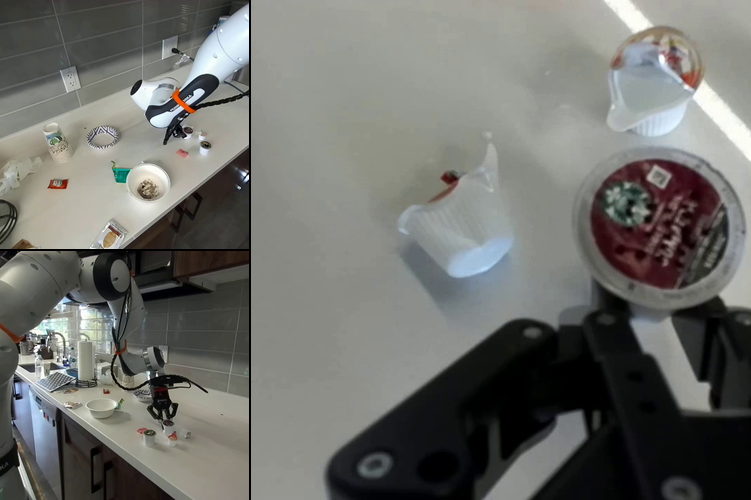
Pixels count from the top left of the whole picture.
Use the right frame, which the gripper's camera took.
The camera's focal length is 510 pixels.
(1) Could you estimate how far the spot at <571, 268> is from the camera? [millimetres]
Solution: 195 mm
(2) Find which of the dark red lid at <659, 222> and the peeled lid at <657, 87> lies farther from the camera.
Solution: the peeled lid
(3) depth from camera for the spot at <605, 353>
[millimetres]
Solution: 111 mm
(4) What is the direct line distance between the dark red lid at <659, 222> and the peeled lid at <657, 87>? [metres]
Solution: 0.064 m
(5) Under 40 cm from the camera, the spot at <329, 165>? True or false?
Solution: true
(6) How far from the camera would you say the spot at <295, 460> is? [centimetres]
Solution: 19.1 cm
